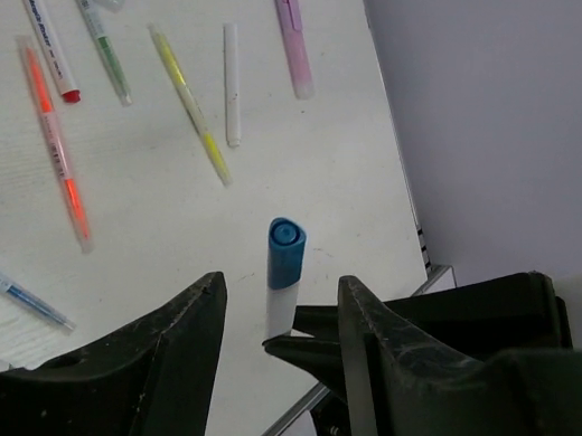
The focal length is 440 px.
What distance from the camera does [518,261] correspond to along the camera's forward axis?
66.8 cm

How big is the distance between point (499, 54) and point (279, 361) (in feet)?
1.613

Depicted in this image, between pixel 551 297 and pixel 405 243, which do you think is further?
pixel 405 243

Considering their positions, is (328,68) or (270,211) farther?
(328,68)

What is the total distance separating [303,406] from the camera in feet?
1.562

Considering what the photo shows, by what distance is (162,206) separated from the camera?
1.243ft

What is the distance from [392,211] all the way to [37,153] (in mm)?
464

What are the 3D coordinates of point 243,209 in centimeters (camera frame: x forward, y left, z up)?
(44.2, 4.7, 0.8)

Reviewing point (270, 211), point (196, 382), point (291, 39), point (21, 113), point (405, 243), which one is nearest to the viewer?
point (196, 382)

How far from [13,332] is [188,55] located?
271 mm

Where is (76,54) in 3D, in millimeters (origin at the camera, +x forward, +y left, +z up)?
(337, 163, 124)

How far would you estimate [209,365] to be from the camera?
128mm

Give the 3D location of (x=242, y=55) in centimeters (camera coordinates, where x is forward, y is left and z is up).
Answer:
(45.7, 5.0, 16.7)

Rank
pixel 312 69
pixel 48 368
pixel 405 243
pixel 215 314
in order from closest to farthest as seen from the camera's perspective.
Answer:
pixel 48 368 → pixel 215 314 → pixel 312 69 → pixel 405 243

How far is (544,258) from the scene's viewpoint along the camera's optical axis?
642 millimetres

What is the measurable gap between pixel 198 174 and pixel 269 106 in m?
0.123

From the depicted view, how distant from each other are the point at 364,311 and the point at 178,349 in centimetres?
4.4

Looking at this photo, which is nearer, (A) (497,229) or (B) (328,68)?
(B) (328,68)

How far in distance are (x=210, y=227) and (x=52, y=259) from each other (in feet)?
0.458

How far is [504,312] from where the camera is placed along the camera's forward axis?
18.6 centimetres

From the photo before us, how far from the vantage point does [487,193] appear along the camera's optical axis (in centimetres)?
66.3

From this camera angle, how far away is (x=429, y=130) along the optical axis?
686 millimetres

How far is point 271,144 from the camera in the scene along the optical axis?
1.562ft
